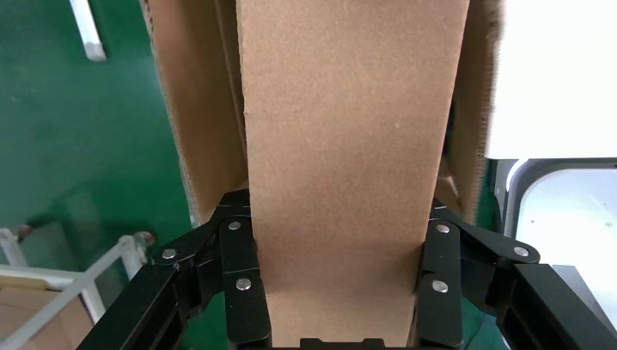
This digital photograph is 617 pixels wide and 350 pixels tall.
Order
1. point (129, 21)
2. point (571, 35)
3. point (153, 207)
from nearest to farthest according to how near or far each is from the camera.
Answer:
point (571, 35), point (129, 21), point (153, 207)

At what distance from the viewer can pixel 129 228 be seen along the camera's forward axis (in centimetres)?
168.9

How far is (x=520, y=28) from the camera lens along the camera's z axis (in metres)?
0.457

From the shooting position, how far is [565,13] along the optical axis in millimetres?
439

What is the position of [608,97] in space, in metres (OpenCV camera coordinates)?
(0.367, -0.095, 0.470)

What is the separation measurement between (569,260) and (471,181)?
0.769 metres

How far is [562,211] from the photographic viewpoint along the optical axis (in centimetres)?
87.5

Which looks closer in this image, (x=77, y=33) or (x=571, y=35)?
(x=571, y=35)

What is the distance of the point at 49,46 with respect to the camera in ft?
4.387

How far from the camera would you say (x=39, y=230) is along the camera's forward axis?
185.2 centimetres

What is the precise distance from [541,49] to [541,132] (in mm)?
110

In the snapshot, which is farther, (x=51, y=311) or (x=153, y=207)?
(x=153, y=207)

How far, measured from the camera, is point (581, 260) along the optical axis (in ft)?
3.015

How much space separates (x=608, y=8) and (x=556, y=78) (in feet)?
0.280

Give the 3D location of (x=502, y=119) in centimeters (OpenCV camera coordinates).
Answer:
(26.0, -7.4, 51.3)

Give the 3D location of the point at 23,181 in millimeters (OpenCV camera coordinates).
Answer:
(-1354, 29, 1703)

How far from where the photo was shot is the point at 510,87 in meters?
0.491

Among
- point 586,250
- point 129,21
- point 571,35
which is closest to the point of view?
point 571,35

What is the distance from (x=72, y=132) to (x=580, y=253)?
1.763 meters

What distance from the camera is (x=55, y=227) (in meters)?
1.814

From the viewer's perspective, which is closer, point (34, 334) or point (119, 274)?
point (34, 334)

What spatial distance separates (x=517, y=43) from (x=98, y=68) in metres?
1.369

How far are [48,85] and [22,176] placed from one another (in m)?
0.558
